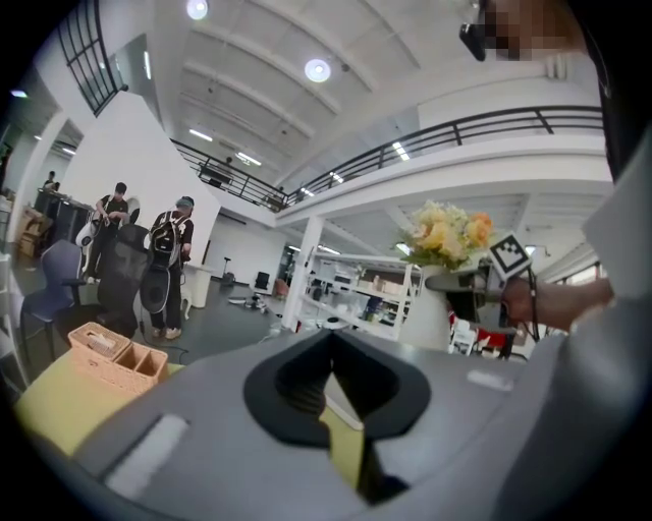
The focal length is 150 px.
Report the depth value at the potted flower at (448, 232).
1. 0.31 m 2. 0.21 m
2
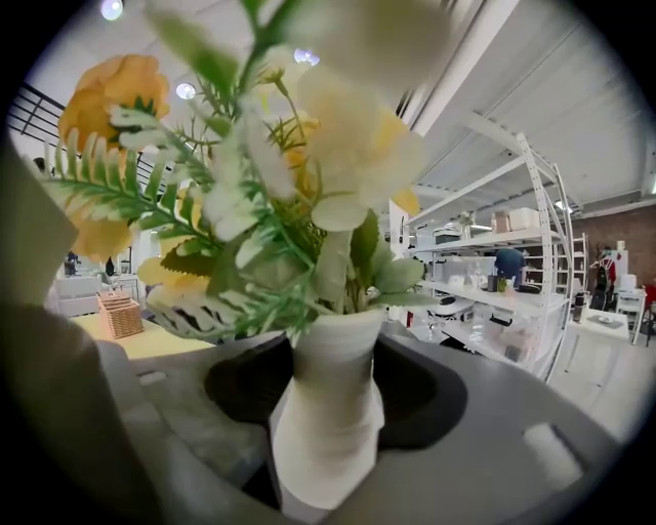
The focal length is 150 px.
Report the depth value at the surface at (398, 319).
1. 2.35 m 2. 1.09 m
1
